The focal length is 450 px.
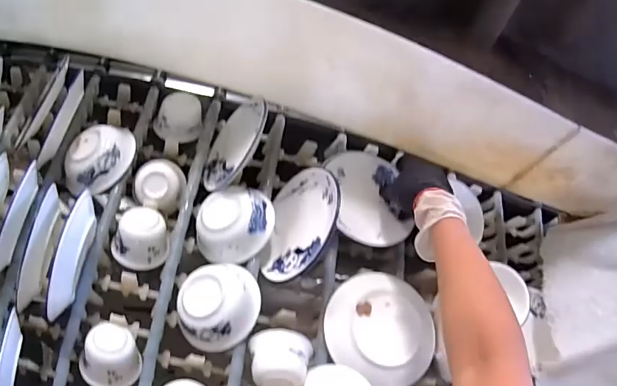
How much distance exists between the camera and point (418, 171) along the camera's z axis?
0.60 meters

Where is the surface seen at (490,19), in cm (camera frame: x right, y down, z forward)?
(103.8, -106.4, 239.1)

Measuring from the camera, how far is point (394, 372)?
1.702ft

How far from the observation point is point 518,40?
2.37 m

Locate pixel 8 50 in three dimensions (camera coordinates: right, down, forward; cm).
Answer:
(-52.6, -28.5, 65.5)

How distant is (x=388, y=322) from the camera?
0.55 meters

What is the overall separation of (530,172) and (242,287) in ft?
1.63

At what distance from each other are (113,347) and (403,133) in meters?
0.50

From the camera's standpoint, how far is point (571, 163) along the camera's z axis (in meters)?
0.65

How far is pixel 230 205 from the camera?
0.57m

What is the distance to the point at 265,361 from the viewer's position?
1.591 feet

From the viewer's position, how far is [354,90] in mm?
628

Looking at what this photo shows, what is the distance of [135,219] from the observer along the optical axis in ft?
1.78

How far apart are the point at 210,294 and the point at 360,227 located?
0.22m

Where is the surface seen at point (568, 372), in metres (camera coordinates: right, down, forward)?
(0.393, 0.252, 0.558)
